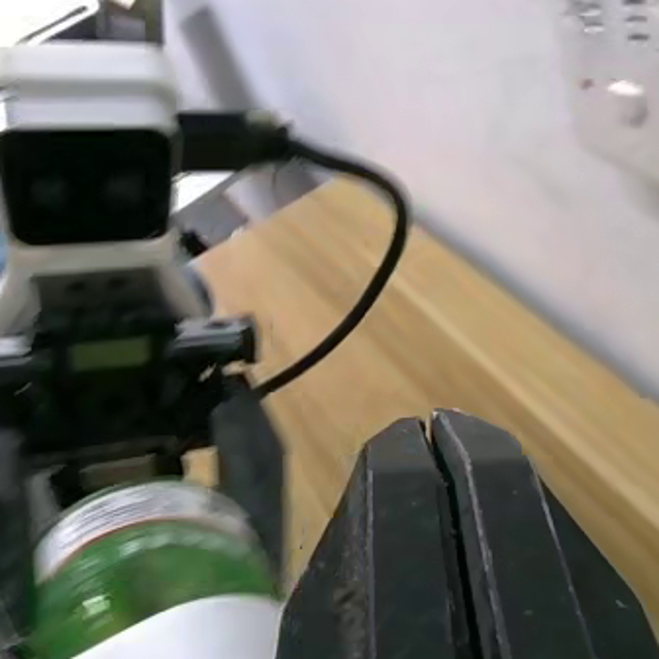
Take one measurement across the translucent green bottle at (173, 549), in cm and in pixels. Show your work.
Real span ≈ 4.0 cm
Edge pixels: (36, 592), (247, 526)
Apparent span = √((247 − 36)² + (592 − 526)²) = 221 px
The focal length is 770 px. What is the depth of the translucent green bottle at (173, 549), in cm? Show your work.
Depth = focal length × real span / apparent span = 770 × 4.0 / 221 = 13.9 cm
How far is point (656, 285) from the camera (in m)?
0.39
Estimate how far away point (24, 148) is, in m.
0.17
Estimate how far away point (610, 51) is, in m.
0.28
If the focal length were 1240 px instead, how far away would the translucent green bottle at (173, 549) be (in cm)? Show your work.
Depth = focal length × real span / apparent span = 1240 × 4.0 / 221 = 22.4 cm
